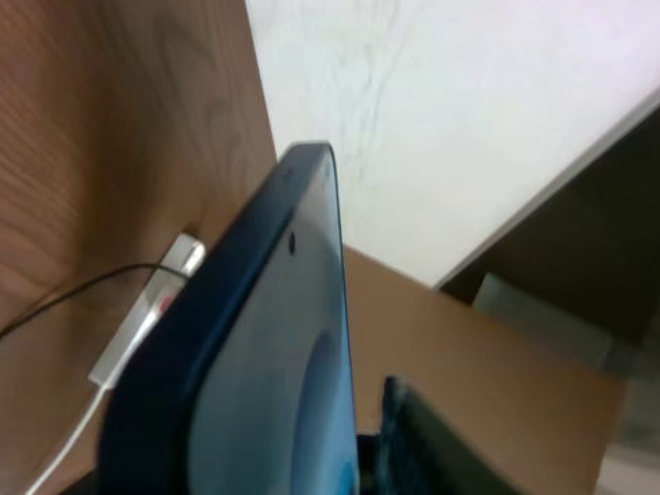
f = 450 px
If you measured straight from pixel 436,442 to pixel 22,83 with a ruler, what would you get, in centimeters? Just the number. 30.6
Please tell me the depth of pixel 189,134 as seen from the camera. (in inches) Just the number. 18.3
